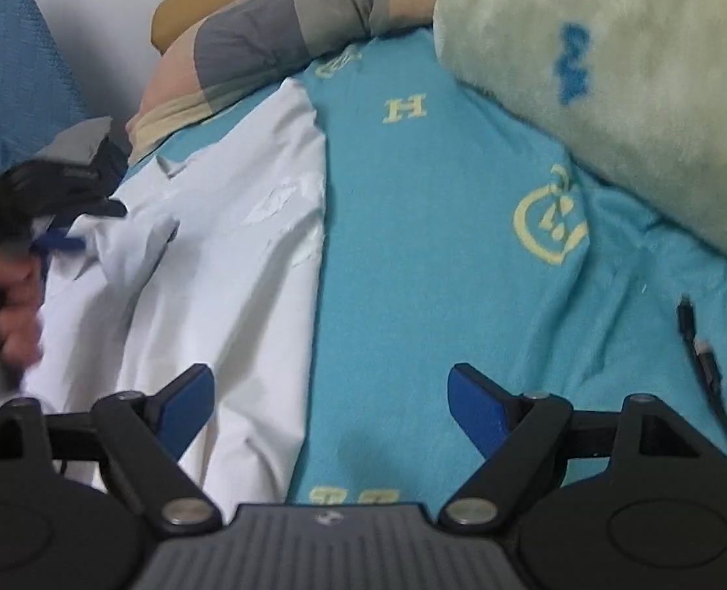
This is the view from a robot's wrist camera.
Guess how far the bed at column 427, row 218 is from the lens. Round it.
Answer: 0.31 m
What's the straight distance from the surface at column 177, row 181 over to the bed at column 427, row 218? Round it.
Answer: 0.28 m
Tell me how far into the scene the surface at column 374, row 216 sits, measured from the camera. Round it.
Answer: 0.33 m
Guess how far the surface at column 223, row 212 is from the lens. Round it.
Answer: 0.38 m
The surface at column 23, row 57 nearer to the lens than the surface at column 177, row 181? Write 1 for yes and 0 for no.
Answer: 0
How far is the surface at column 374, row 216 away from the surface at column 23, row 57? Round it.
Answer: 1.00 m
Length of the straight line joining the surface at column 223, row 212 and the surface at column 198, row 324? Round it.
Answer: 0.12 m
